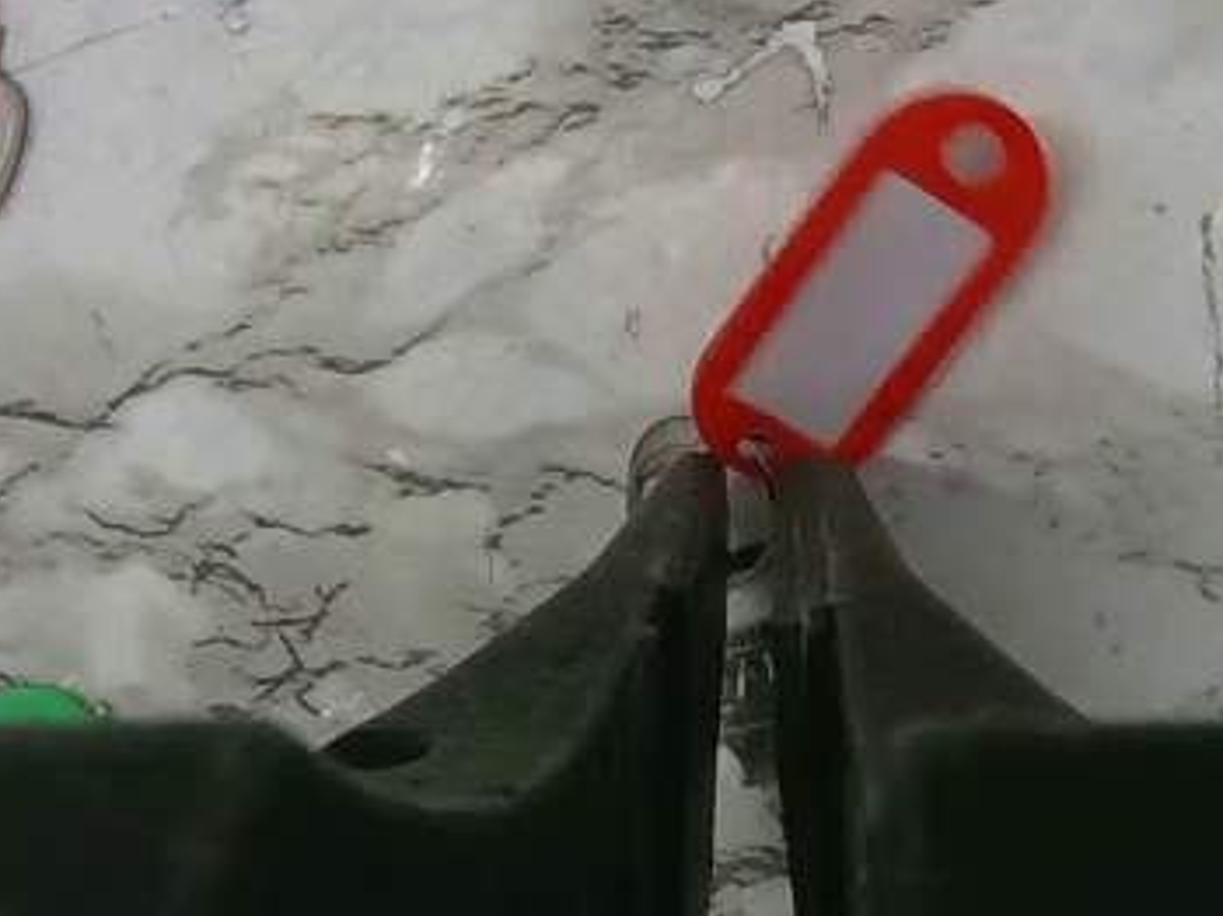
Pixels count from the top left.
- the red tag located at (924, 225) len (millimetres): 49
- the red tag located at (924, 225) grip opening (millimetres): 22
